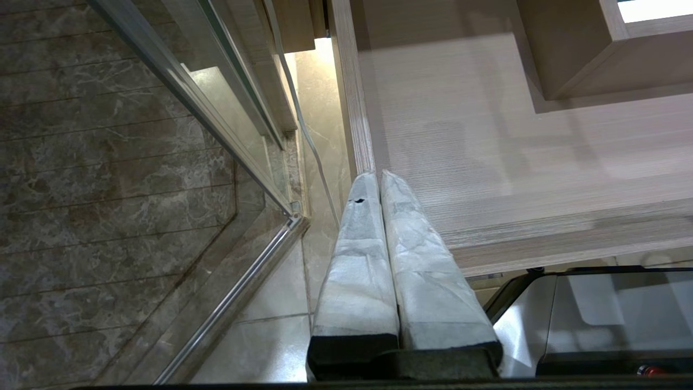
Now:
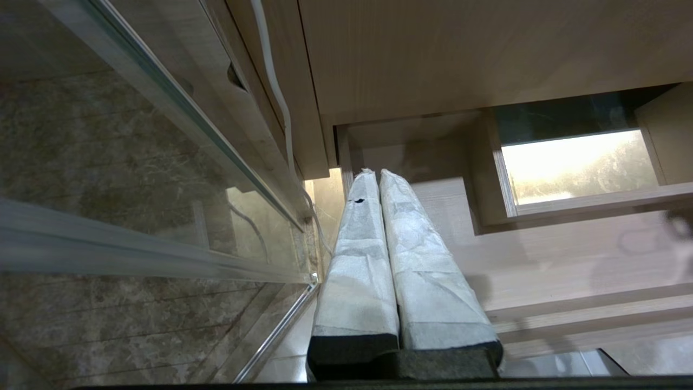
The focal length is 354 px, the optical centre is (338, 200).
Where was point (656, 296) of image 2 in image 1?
out of view
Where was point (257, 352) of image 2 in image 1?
[216, 310]
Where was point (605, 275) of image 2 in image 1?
out of view
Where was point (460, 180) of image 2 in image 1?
[504, 36]
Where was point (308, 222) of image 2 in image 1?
[290, 137]
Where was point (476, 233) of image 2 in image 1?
[538, 110]
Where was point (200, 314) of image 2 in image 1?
[141, 262]
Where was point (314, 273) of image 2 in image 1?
[296, 203]
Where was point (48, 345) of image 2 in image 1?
out of view
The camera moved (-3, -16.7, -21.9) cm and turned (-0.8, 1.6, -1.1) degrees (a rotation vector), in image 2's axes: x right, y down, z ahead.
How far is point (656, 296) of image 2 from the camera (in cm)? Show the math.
In image 1: out of view, so can't triangulate
Depth by eye ≈ 54.9 cm
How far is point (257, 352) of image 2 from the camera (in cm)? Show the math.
In image 1: (216, 310)
Lens distortion: small
With the camera's turn undone = (216, 310) rotated by (0.8, -1.6, 1.1) degrees = (203, 303)
Disparity in x = 203 - 257 = -54 px
Pixels from centre = 203 - 338 = -135 px
Depth = (focal length * move right - pixels from centre * move ahead) / disparity = (354 * (-3) - (-135) * (-21.9)) / (-54) = (-1062 - 2956.5) / (-54) = -4018.5 / (-54) = 74.4 cm
